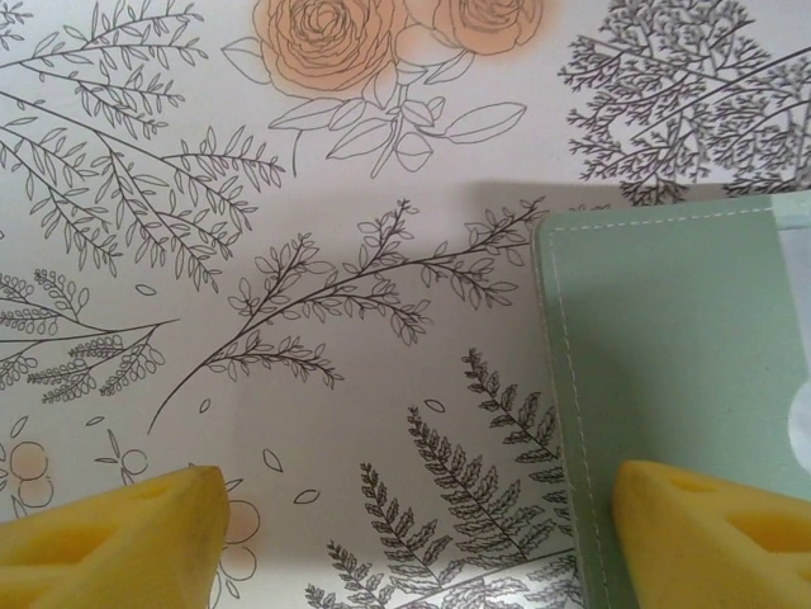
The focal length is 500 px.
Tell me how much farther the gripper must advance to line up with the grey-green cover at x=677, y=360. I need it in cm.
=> 1.7 centimetres
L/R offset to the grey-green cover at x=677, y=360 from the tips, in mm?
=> right 53 millimetres
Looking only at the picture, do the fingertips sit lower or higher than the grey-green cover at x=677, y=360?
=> lower
